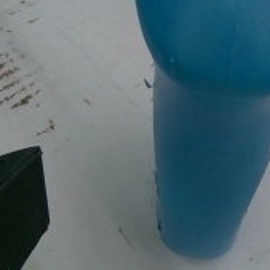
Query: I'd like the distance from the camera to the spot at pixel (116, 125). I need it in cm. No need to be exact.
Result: Roughly 25 centimetres
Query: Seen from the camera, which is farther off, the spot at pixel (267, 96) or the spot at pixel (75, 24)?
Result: The spot at pixel (75, 24)
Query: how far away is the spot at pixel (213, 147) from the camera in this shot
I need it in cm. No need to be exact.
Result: Roughly 10 centimetres
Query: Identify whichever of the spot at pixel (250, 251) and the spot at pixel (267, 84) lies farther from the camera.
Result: The spot at pixel (250, 251)
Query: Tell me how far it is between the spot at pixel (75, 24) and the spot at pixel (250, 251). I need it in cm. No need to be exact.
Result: Roughly 24 centimetres
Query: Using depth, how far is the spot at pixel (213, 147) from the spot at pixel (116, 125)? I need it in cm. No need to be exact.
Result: Roughly 15 centimetres
